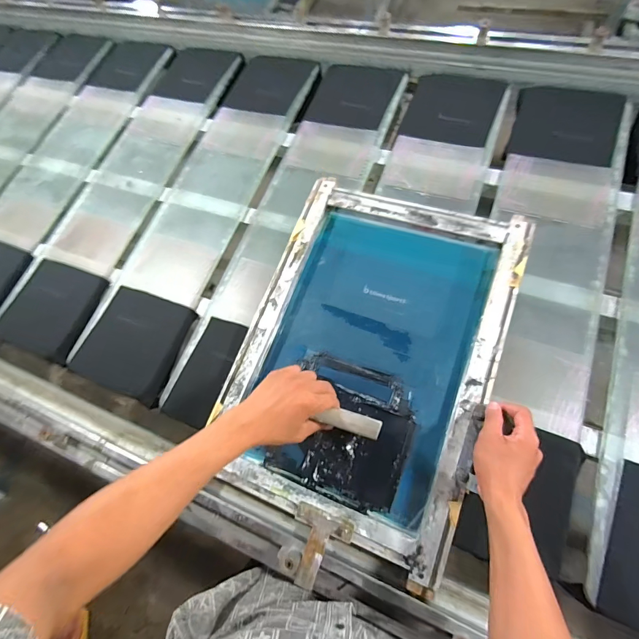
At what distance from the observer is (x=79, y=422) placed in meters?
0.614

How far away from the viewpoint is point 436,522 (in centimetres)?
47.6

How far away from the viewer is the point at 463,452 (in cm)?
49.2

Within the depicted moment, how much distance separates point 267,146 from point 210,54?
40.4 cm

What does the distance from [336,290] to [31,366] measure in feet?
4.677

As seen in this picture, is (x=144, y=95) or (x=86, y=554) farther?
(x=144, y=95)

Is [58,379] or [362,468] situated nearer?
[362,468]

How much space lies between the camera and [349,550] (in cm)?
50.2

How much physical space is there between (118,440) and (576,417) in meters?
0.719

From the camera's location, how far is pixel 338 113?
80.2 cm

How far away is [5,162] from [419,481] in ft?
3.955

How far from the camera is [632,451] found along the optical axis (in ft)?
1.608

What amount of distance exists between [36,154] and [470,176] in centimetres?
105.4

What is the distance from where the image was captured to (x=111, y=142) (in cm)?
88.7

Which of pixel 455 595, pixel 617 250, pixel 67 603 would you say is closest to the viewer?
pixel 67 603

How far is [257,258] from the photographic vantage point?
71.3cm

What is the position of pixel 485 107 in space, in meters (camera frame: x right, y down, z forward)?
(0.327, -0.418, 0.705)

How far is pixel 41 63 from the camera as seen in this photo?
106.2 cm

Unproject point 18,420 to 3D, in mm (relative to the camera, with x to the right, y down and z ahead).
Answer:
(-525, 176, 623)

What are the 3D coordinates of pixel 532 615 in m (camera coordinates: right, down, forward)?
(0.193, 0.268, 0.323)

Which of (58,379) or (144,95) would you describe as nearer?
(144,95)

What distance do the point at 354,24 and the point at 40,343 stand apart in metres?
0.997

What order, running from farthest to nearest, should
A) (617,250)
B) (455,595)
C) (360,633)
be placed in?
(617,250) > (455,595) > (360,633)
